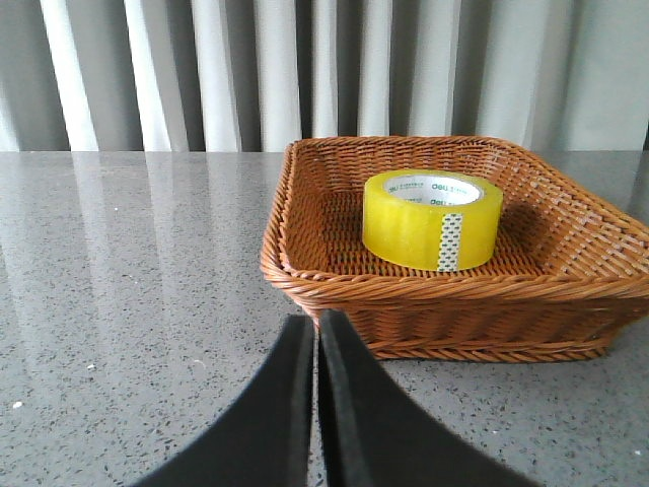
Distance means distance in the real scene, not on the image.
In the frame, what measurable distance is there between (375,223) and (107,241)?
9.88 inches

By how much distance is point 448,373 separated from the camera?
29.5 cm

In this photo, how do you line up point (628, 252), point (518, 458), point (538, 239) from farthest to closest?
point (538, 239), point (628, 252), point (518, 458)

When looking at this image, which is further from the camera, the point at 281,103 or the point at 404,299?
the point at 281,103

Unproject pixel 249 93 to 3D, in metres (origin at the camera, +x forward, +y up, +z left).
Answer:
(0.762, 0.195, 0.115)

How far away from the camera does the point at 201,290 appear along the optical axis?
1.246ft

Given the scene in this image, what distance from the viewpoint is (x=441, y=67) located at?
726mm

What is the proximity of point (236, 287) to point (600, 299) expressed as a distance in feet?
0.80

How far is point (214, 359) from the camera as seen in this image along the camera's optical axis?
305mm

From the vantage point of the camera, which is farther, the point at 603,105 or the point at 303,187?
the point at 603,105

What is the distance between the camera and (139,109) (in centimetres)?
74.8

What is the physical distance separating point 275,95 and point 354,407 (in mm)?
707

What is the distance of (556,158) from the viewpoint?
736 millimetres

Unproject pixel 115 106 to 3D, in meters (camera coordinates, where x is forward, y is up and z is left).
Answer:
(0.758, 0.174, 0.318)

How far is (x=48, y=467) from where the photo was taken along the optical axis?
0.770 feet

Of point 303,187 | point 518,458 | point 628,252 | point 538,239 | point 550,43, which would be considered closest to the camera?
point 518,458

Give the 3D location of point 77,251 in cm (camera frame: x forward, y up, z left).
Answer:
(44.7, -2.7, 22.1)

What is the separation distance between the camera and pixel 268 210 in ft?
1.76

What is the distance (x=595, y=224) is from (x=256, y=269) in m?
0.26

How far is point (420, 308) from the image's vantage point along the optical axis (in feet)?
0.89

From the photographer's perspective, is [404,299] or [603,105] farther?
[603,105]

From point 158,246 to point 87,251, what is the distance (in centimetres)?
6.1

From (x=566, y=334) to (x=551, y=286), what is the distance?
5.3cm
